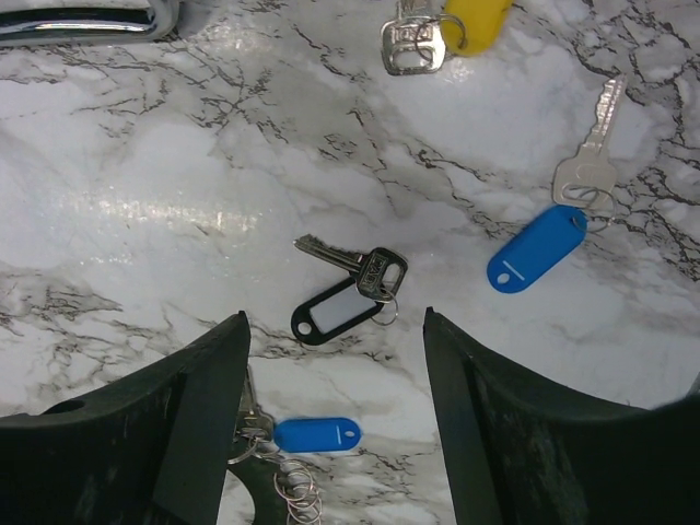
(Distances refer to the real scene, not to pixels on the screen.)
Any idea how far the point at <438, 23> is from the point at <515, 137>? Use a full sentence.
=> A straight line from the point at <438, 23> to the point at <515, 137> would be 2.1 inches long.
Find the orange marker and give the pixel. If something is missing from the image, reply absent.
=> absent
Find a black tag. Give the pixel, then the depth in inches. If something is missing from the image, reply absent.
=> <350, 298>, 8.1 inches
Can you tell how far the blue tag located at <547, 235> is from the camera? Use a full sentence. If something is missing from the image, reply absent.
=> Along the camera's viewing axis, the blue tag located at <547, 235> is 7.4 inches out.
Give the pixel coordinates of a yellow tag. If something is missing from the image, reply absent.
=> <477, 25>
